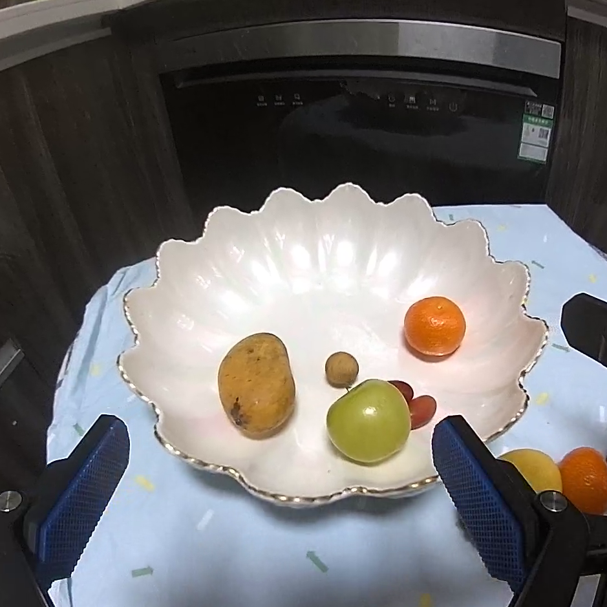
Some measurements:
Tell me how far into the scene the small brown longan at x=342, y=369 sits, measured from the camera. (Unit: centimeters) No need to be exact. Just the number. 26
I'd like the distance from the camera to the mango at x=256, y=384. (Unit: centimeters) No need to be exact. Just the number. 23
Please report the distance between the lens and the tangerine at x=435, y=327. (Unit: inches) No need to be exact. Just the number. 10
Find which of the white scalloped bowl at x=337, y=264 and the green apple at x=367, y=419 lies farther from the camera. white scalloped bowl
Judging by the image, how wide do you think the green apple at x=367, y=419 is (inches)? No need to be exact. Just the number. 2
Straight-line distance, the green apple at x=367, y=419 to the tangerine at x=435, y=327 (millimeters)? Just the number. 94
